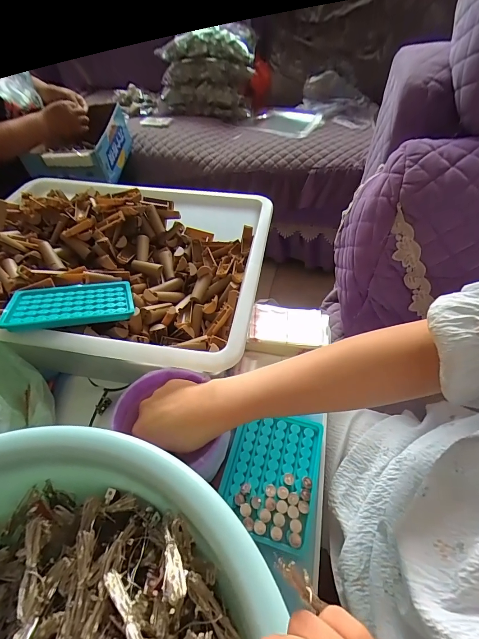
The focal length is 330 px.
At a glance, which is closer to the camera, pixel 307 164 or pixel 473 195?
pixel 473 195

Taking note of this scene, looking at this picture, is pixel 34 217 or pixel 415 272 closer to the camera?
pixel 415 272

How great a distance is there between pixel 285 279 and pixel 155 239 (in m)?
0.800

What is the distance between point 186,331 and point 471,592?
33.6 centimetres

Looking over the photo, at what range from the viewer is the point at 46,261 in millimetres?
445

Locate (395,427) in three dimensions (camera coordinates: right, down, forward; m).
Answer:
(0.194, 0.134, 0.406)

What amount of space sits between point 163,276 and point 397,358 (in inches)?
12.95

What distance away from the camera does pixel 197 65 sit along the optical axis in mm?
1166

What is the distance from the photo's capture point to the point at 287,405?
28.9cm

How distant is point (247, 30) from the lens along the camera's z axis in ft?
4.114

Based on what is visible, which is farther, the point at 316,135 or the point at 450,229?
the point at 316,135

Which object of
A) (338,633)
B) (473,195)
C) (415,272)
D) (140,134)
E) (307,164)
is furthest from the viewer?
(140,134)

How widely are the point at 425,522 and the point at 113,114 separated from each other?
122.2 cm

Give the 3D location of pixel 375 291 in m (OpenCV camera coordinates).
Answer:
(0.188, -0.039, 0.450)

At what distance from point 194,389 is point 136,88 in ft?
4.595

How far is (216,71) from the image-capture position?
115.7cm

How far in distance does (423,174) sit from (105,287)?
0.408 meters

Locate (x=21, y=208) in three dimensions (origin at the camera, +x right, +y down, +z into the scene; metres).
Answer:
(-0.318, -0.162, 0.479)

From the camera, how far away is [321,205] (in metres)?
1.051

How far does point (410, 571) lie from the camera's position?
0.253 meters

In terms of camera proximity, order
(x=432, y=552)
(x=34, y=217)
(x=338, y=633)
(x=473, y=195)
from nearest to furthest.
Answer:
1. (x=338, y=633)
2. (x=432, y=552)
3. (x=473, y=195)
4. (x=34, y=217)

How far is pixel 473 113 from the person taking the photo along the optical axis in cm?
39.2

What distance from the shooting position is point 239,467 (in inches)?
13.79
